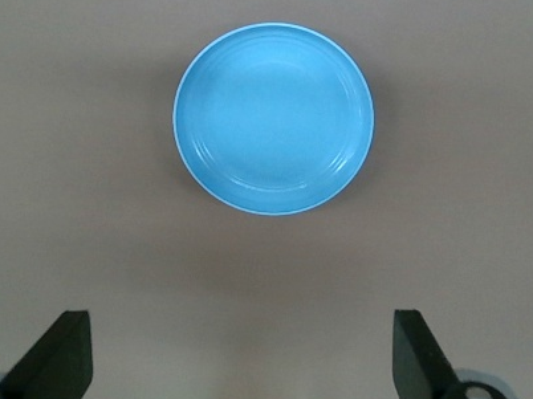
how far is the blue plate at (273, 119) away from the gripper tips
37cm
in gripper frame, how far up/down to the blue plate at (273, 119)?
up 4cm
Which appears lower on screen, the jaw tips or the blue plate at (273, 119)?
the jaw tips
